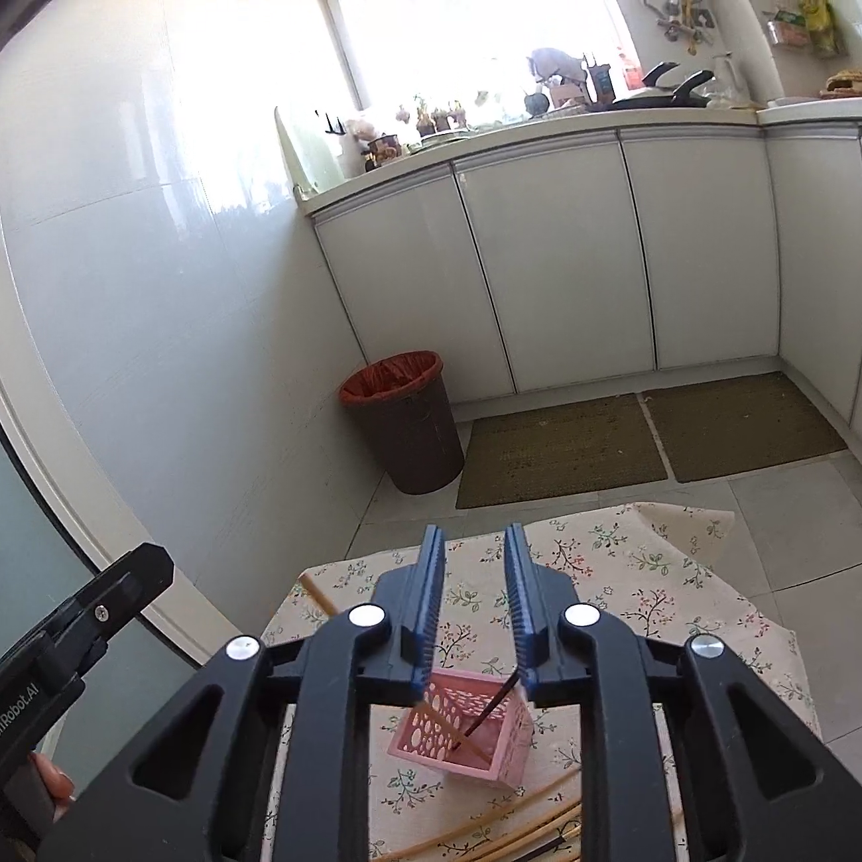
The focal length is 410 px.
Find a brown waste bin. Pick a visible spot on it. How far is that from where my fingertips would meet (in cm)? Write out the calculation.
Where the fingertips would meet: pixel (478, 550), depth: about 12.9 cm
Brown waste bin: pixel (395, 399), depth: about 86.4 cm
Forward = object depth - fingertip depth = 86.4 - 12.9 = 73.5 cm
Right of the fingertips: about -17.2 cm
Down from the fingertips: about -11.9 cm
Total distance = sqrt(forward^2 + right^2 + down^2) = sqrt(73.5^2 + (-17.2)^2 + (-11.9)^2) = 76.4 cm
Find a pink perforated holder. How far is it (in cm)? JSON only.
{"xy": [457, 695], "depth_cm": 26.4}
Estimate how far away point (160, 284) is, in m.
0.479
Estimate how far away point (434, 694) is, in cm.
26.1
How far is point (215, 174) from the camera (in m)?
0.571
